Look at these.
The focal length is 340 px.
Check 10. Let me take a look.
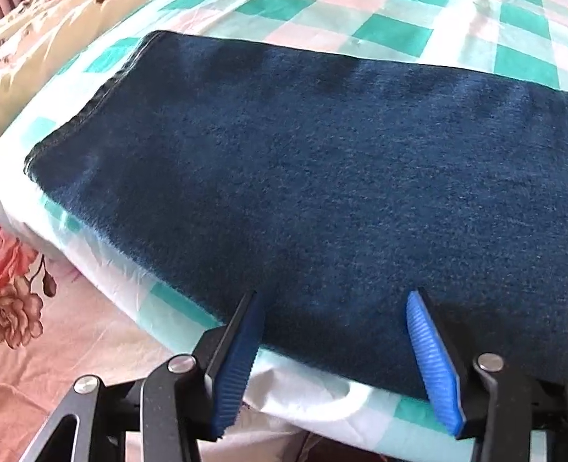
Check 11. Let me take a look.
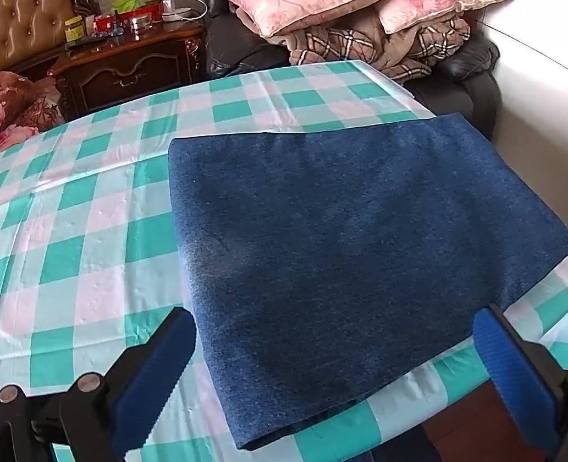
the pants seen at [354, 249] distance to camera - 25.4 centimetres
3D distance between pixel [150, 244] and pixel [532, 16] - 114.1 centimetres
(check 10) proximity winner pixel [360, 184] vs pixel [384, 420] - pixel [384, 420]
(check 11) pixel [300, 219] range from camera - 27.6 centimetres
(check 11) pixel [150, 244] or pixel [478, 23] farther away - pixel [478, 23]
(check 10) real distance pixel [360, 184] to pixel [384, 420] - 10.0 centimetres
